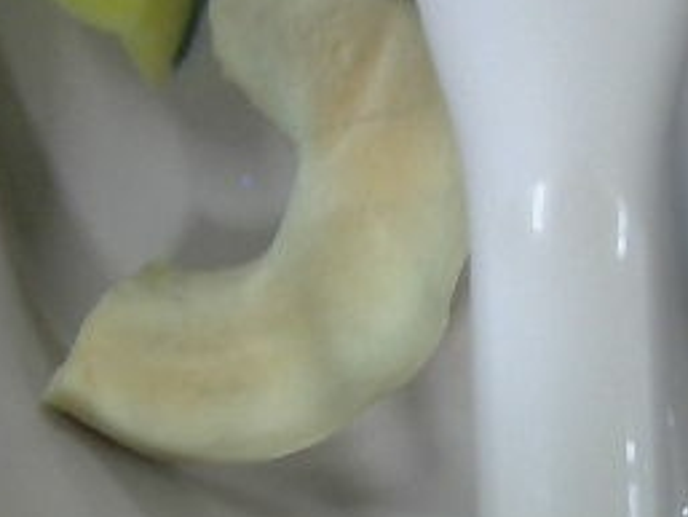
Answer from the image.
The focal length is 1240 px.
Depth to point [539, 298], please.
roughly 138 millimetres
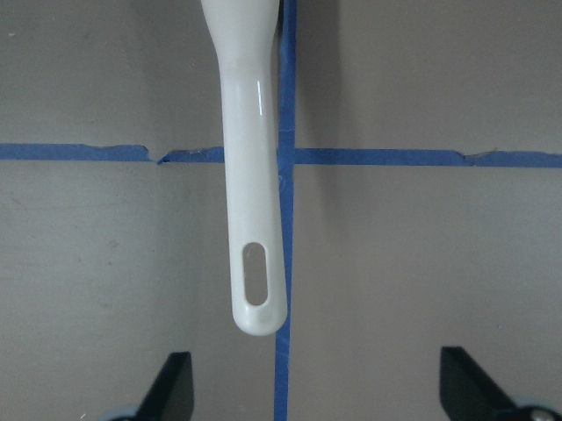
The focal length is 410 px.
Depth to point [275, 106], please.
roughly 239 millimetres
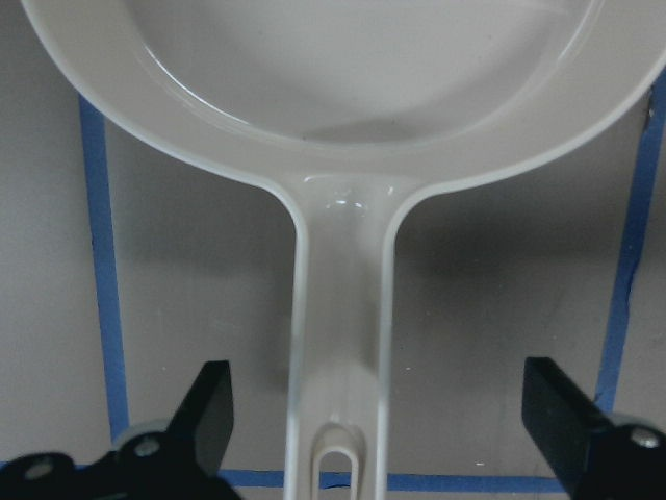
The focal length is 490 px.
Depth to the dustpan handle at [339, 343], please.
roughly 168 millimetres
